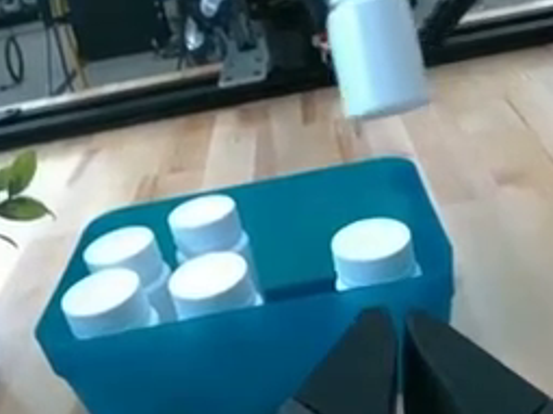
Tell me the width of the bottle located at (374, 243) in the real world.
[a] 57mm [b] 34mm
[b]
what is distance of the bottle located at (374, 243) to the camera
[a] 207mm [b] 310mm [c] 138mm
[b]
